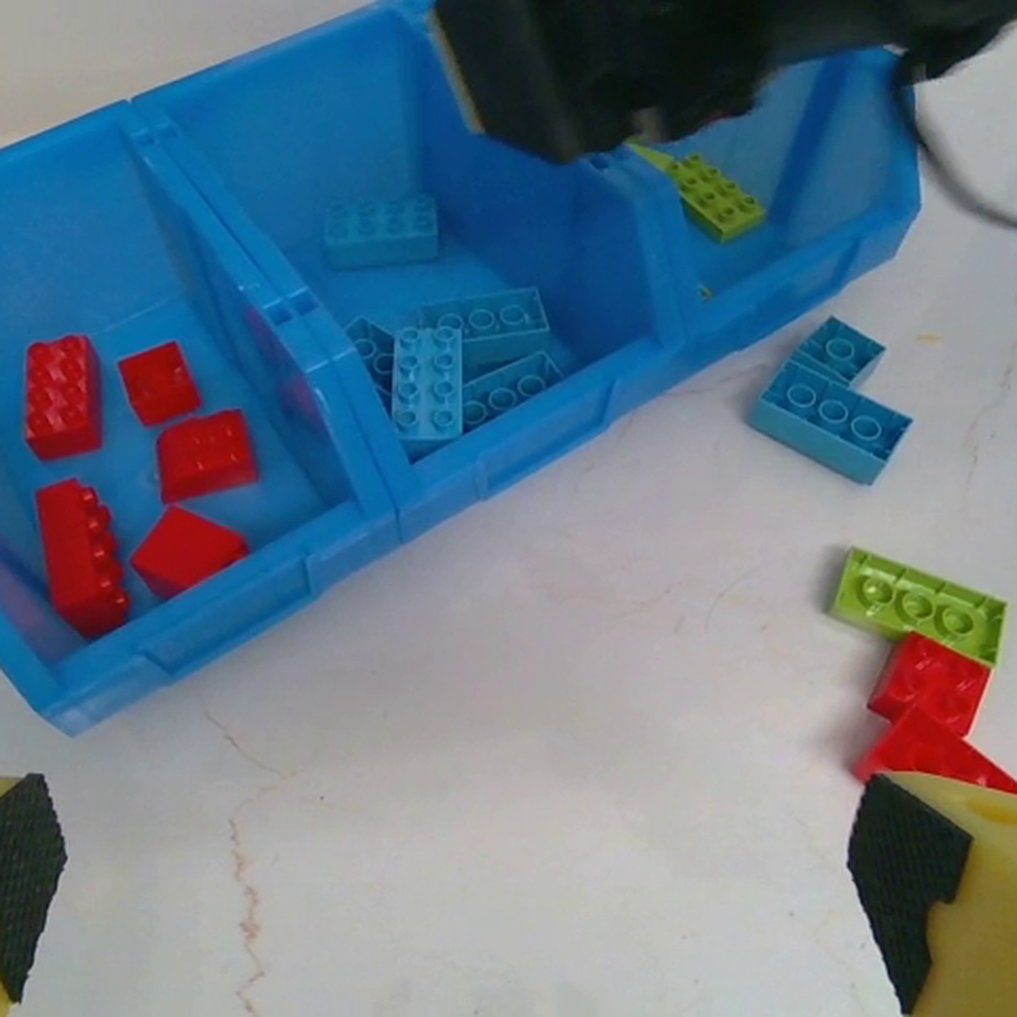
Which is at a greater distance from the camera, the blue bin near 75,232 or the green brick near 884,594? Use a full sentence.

Depth comparison of the blue bin near 75,232 and the green brick near 884,594: the farther is the blue bin.

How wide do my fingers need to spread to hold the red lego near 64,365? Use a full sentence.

The width of the red lego near 64,365 is 3.3 centimetres.

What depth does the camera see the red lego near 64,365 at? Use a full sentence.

The distance from the camera to the red lego near 64,365 is 41.9 centimetres.

